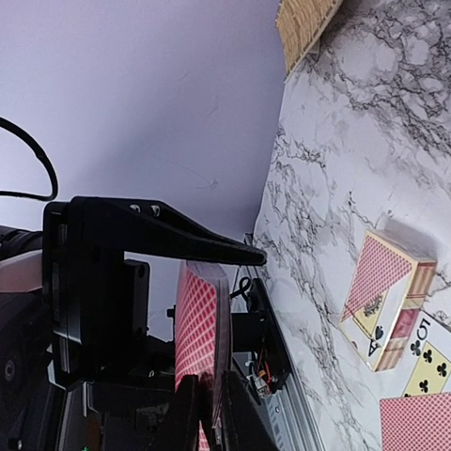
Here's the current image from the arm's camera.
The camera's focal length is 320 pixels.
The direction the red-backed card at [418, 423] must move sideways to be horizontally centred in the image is left.
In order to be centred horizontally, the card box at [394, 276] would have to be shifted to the left.
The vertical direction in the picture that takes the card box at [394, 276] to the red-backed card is down.
